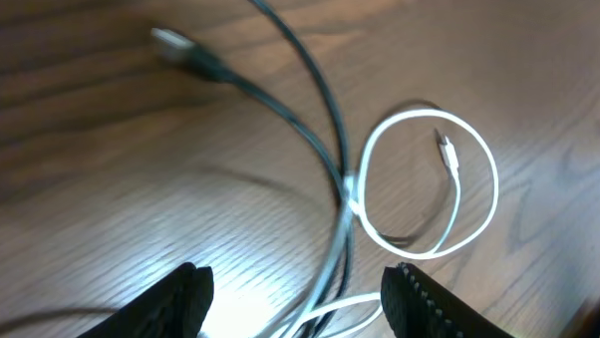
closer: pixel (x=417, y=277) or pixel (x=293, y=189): Pixel (x=417, y=277)
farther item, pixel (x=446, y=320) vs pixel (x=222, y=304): Pixel (x=222, y=304)
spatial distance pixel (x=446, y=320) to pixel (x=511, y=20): 11.2 inches
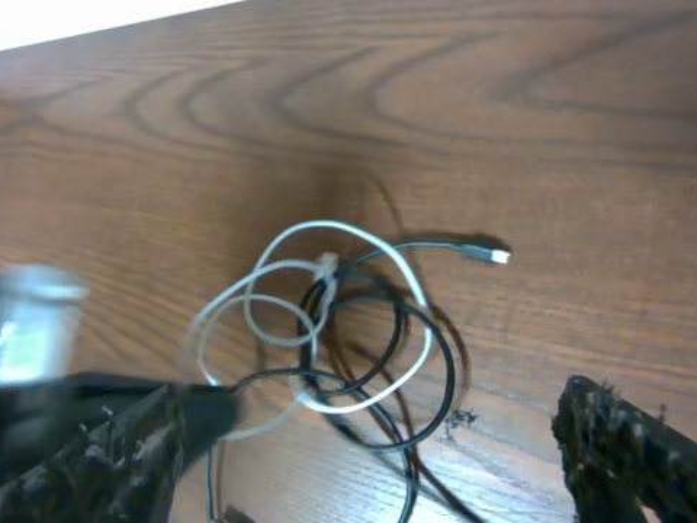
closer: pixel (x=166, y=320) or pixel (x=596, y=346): Pixel (x=596, y=346)
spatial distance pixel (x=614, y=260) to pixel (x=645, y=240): 0.7 inches
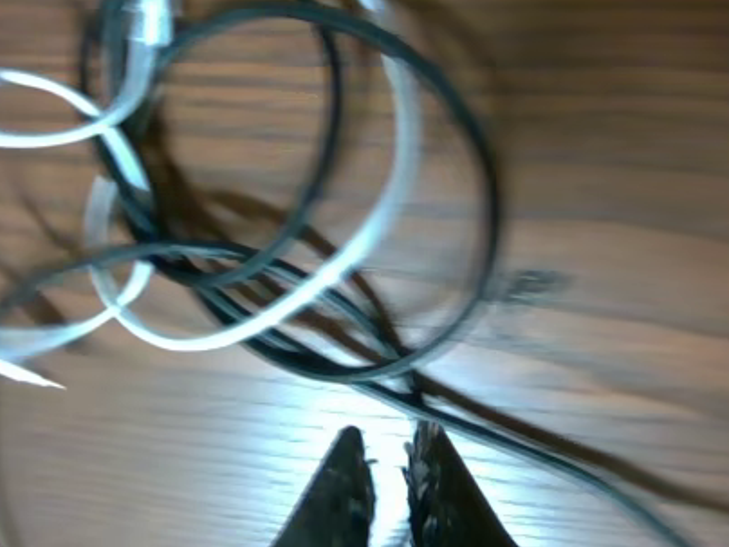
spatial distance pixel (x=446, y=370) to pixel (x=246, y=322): 2.4 inches
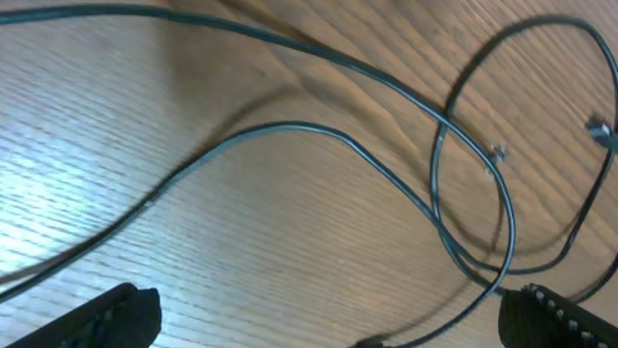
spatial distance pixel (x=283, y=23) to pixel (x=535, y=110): 7.6 inches
